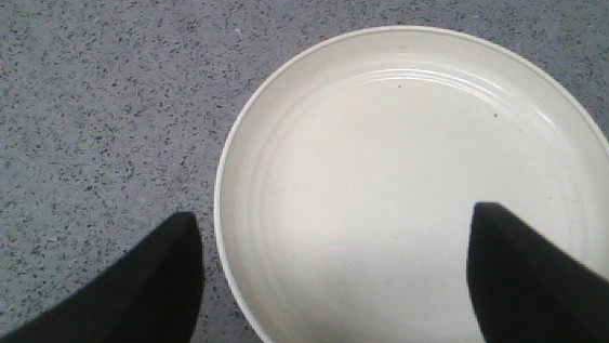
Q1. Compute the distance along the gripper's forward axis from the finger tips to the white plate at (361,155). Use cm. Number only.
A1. 16

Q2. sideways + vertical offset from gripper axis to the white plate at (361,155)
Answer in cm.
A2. 2 right, then 6 down

